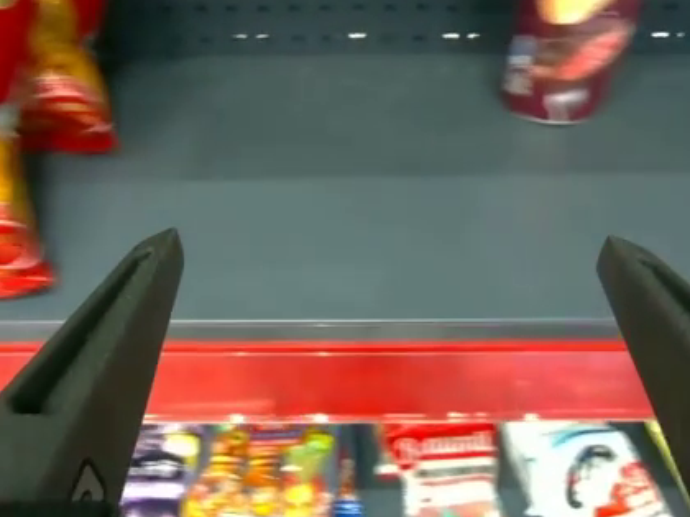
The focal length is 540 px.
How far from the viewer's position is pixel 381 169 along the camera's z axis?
28.0 cm

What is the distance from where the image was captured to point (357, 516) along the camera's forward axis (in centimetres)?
46.7

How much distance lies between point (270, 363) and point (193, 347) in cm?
3.0

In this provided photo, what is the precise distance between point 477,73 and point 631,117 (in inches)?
3.83

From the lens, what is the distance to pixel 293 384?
0.678ft

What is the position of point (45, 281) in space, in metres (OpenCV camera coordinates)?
(-0.122, 0.009, 0.220)

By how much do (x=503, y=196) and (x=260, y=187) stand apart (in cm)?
12.0

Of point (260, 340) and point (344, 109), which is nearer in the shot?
point (260, 340)

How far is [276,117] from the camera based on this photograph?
1.044ft

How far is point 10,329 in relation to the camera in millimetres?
207

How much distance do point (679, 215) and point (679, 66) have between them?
0.551ft

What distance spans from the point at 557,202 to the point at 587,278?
5.0 centimetres

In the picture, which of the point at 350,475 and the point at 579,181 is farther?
the point at 350,475

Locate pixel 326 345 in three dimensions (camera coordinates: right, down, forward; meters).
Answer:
(-0.008, 0.033, 0.205)

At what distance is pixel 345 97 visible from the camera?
33.3 centimetres

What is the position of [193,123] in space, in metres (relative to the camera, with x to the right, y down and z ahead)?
(-0.088, -0.077, 0.313)

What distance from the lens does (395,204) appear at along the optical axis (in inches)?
10.24

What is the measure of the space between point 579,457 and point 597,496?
33 mm

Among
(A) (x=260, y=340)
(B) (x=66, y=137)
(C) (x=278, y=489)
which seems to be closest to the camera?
(A) (x=260, y=340)

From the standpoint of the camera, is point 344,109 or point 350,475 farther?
point 350,475

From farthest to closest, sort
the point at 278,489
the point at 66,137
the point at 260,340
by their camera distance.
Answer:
the point at 278,489 > the point at 66,137 > the point at 260,340

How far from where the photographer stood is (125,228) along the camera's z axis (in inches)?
9.83

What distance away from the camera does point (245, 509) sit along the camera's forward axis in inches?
17.77
